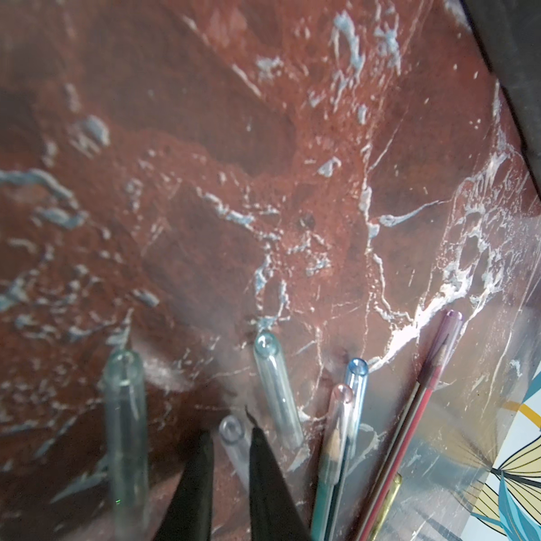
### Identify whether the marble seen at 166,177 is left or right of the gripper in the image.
Left.

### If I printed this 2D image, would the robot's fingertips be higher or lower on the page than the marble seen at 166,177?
Lower.

